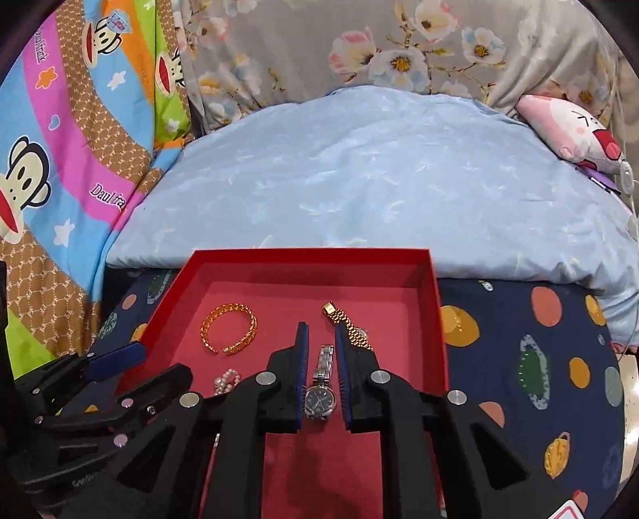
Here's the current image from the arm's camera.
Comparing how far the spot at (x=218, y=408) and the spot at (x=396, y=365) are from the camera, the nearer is the spot at (x=218, y=408).
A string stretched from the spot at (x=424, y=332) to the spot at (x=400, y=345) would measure 2.3 cm.
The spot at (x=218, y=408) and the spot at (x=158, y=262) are 30.0 cm apart.
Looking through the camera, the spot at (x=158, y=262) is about 29.0 cm away.
